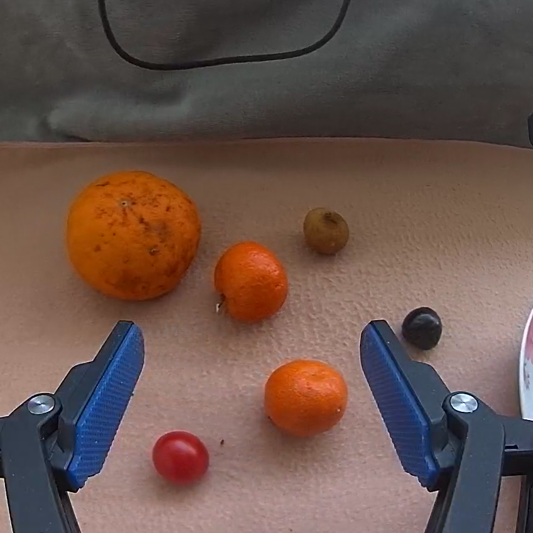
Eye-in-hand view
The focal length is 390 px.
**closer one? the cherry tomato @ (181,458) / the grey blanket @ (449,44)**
cherry tomato

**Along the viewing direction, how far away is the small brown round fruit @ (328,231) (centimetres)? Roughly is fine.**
23

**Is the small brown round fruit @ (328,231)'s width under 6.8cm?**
Yep

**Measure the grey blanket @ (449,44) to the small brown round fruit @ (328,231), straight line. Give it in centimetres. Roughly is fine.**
17

